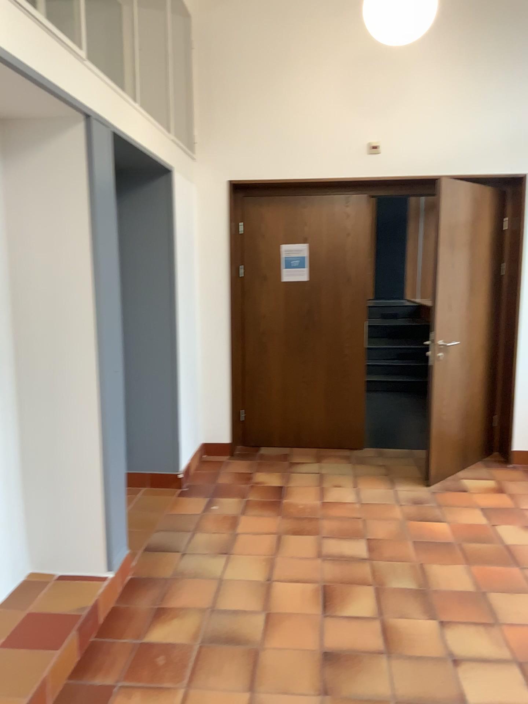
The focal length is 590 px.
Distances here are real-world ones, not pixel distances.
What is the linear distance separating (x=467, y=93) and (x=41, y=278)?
11.0ft

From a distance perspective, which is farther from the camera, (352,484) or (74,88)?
(352,484)

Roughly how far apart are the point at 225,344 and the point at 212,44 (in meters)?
2.28

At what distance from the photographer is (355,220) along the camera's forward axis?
4.70 m

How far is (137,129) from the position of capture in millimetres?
2986

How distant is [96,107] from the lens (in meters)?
2.46

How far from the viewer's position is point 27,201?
252 cm

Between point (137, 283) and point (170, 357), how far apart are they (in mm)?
553

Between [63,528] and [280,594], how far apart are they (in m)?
1.06

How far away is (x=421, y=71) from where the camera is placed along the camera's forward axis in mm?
4277

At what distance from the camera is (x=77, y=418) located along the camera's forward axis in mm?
2645

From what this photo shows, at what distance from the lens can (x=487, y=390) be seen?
4.52 metres

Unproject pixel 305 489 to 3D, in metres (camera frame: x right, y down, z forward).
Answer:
(0.29, 1.00, 4.03)

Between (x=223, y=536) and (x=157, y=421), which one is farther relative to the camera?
(x=157, y=421)

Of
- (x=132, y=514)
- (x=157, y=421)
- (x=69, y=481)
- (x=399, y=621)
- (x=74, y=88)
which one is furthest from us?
(x=157, y=421)

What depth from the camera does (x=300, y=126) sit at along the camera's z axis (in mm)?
4402

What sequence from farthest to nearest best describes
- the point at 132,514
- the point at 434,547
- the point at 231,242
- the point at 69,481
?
the point at 231,242, the point at 132,514, the point at 434,547, the point at 69,481

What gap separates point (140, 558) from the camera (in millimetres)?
3051

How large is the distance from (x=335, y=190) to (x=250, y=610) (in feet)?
10.7

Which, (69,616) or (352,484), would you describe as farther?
(352,484)

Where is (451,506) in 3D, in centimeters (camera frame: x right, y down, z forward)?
(121, 104, 376)

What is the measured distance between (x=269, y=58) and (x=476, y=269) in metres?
2.18

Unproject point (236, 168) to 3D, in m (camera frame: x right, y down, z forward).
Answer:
(-0.20, -1.35, 4.47)
